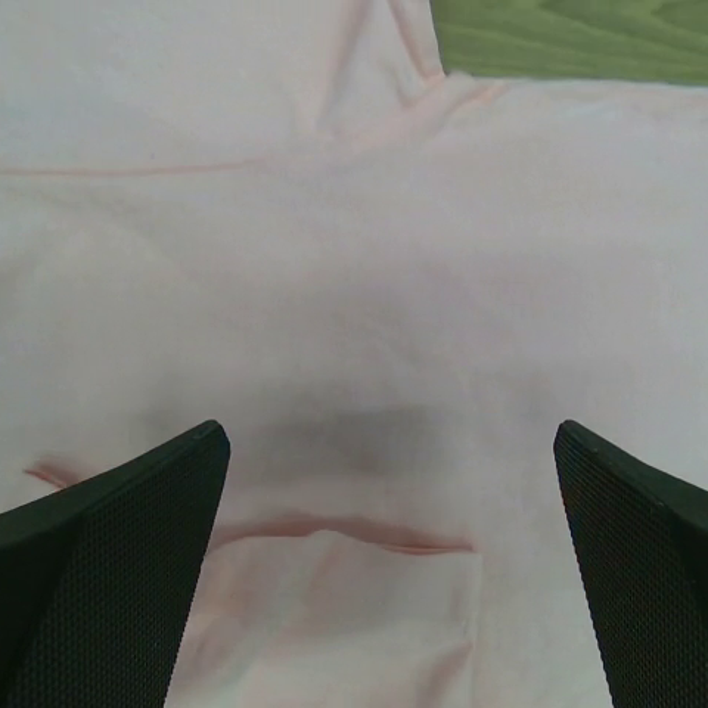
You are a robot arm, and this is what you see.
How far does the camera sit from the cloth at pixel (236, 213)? About 0.187 meters
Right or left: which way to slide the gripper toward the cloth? Left
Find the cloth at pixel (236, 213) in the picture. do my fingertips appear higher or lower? Lower
